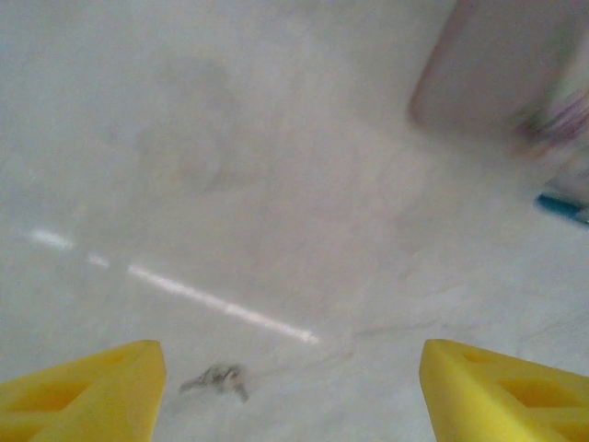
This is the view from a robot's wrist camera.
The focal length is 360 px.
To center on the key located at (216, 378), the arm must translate left.
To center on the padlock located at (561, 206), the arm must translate right.
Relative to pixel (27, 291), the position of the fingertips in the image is lower.
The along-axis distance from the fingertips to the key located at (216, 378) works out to 3.8 inches.
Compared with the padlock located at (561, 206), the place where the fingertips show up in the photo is lower.
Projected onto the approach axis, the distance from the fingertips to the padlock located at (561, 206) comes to 5.2 inches.
